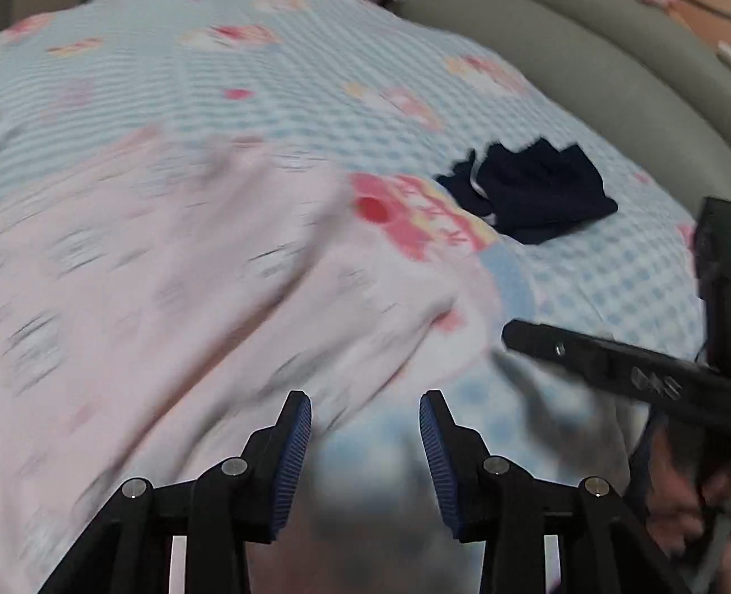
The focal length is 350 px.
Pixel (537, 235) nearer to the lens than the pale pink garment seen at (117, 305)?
no
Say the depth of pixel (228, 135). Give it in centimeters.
~27.2 cm
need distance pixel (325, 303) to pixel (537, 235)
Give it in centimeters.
~25.0 cm
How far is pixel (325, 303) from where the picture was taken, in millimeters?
~193 mm
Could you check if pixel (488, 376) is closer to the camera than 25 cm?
yes
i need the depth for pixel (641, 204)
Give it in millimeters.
~406 mm
